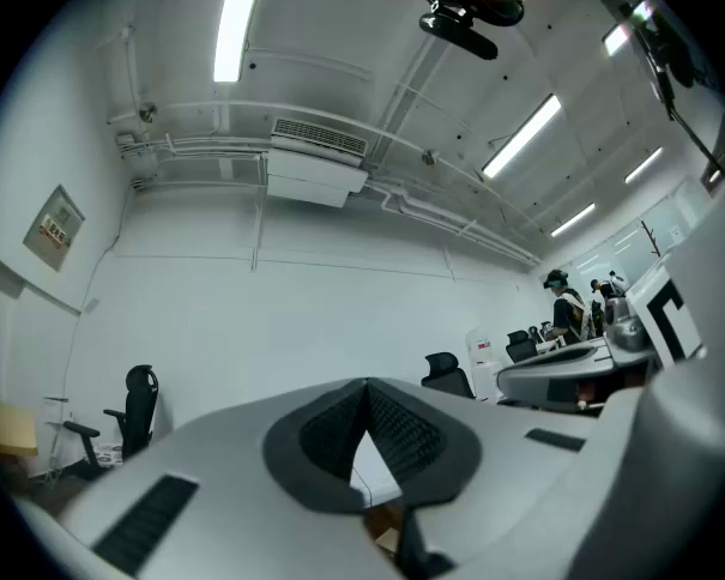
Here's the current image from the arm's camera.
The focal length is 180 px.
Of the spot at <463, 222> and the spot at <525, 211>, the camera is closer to the spot at <463, 222>.
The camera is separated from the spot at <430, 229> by 9.3 feet.
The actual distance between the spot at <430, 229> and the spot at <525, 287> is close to 11.4 feet.
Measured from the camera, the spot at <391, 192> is 6.1 feet away.
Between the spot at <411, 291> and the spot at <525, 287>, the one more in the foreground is the spot at <411, 291>.
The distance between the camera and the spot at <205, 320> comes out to 3.8 feet.
